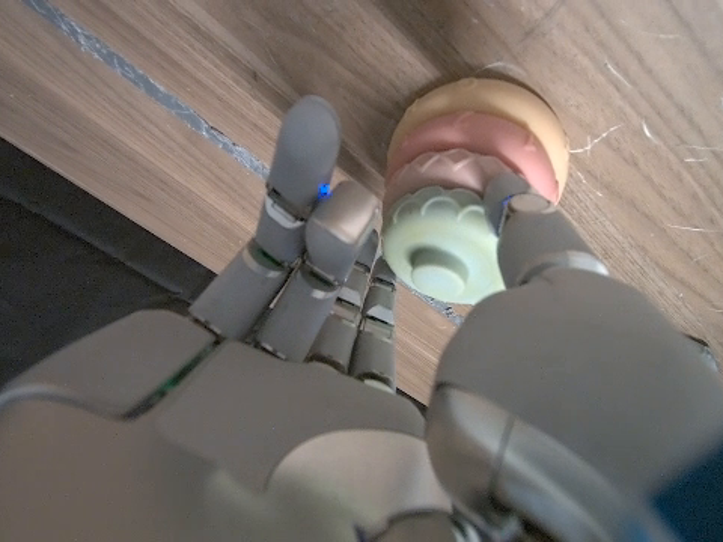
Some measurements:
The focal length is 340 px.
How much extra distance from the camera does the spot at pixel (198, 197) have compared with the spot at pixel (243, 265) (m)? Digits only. 0.232
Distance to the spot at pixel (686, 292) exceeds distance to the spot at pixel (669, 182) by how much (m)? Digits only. 0.044
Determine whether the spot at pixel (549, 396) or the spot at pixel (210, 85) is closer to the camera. spot at pixel (549, 396)
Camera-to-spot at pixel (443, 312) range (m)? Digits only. 0.326
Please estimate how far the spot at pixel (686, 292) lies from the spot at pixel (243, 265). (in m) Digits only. 0.254
